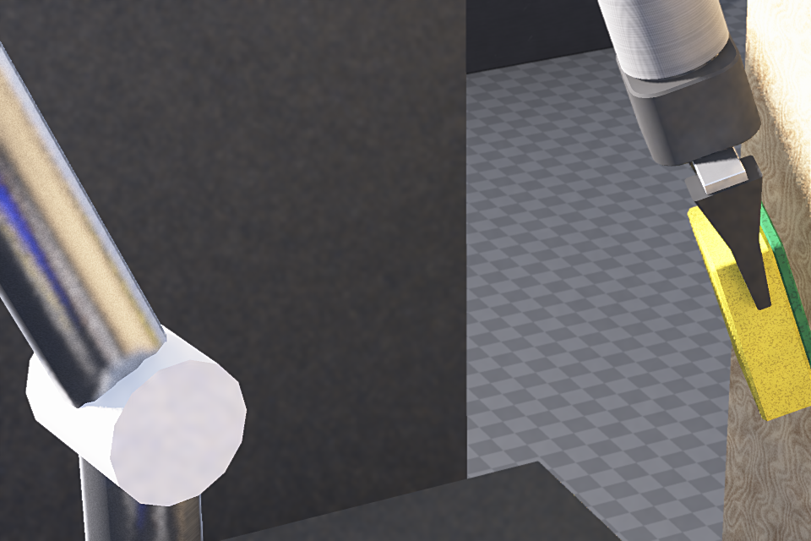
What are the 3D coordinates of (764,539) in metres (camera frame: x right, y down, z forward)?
(0.213, 0.159, 1.491)

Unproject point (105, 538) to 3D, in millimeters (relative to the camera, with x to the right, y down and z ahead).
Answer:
(-133, 119, 1115)

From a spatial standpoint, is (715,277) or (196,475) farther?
(715,277)

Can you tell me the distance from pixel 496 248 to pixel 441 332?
1.88 metres

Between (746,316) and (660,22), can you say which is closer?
(660,22)

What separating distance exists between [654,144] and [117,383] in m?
0.32

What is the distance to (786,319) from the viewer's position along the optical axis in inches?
51.16

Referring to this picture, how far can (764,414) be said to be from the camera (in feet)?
4.36

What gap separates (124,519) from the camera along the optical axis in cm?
110.6

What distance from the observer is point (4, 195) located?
1.00 meters

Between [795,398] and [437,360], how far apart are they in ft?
0.89

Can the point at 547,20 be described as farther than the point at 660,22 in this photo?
Yes

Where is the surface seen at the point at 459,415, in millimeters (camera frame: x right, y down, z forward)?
(33, 89, 1546)

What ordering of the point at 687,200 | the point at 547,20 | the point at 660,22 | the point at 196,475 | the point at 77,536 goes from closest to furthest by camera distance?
the point at 196,475 < the point at 660,22 < the point at 77,536 < the point at 687,200 < the point at 547,20

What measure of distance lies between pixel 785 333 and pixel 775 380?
2.9 cm

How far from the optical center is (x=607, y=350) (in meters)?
3.12

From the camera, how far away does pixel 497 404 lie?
2.99 meters

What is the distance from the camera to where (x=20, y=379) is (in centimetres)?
140.4

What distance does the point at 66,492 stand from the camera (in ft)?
4.74

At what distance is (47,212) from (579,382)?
2.06 m

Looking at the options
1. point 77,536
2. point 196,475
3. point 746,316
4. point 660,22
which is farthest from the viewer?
point 77,536

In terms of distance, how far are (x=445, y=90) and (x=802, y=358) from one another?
27.4cm

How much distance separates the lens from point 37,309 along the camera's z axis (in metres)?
1.04
